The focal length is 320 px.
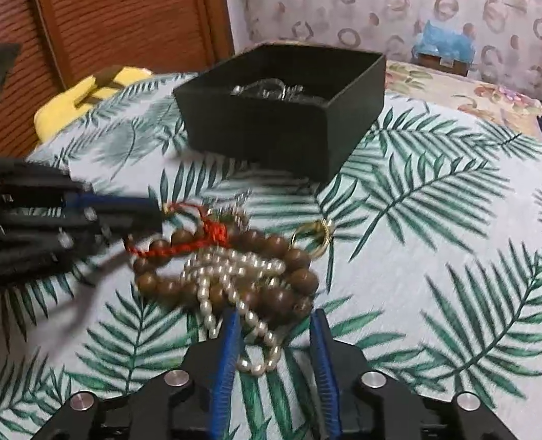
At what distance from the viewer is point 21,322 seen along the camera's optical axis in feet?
0.502

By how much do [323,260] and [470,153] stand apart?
16.4 centimetres

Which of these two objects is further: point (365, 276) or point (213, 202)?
point (213, 202)

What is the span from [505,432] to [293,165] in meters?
0.188

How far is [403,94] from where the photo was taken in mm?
960

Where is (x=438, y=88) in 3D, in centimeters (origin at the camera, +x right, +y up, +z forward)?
(61.3, 49.8, 98.1)

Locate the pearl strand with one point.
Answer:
[268,339]

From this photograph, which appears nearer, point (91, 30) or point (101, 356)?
point (101, 356)

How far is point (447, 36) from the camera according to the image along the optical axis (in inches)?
57.21

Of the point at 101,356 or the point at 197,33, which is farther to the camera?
the point at 197,33

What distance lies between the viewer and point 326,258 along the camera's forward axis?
0.536 ft

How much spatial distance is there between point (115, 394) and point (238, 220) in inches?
4.53

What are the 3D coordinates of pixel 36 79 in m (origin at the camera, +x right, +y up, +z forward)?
(-0.694, 0.433, 0.680)

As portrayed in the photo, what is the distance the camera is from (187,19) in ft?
3.601

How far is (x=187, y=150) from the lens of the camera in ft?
0.851

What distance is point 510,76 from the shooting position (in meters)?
1.380

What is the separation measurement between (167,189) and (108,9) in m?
0.983

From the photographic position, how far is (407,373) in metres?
0.114
